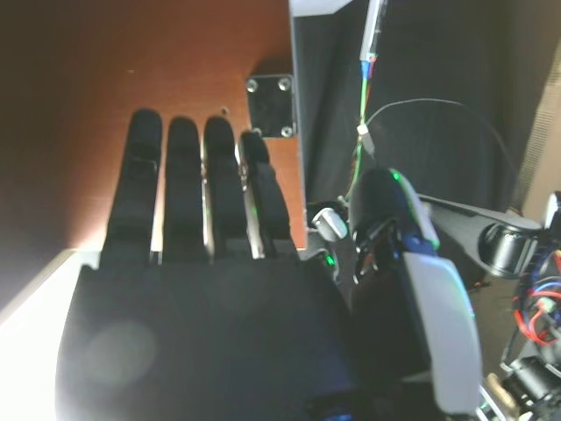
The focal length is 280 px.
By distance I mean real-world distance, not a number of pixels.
Prompt: How far does the spot at (x=321, y=95) sit from the spot at (x=443, y=131)? Roughly is fine.
Response: Around 41cm

Prompt: Say the depth of the spot at (x=487, y=33). Roughly is fine.
Response: Around 75cm

Prompt: I'd like to know the distance between the spot at (x=465, y=100) and the spot at (x=340, y=91). Roughly is fine.
Response: Around 40cm

